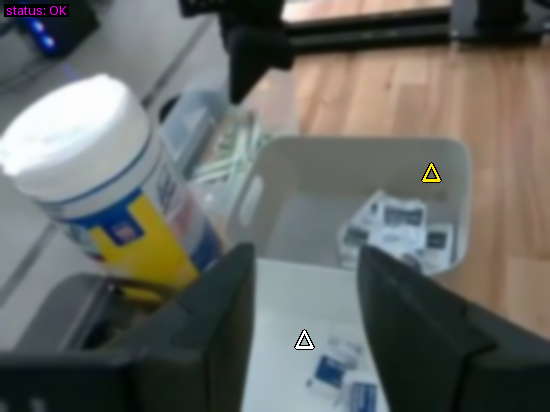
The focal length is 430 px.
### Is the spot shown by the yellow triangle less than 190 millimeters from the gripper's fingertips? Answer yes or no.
No.

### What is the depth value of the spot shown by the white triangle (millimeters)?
About 366 millimeters.

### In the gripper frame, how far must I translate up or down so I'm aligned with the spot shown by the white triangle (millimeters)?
184 millimeters down.

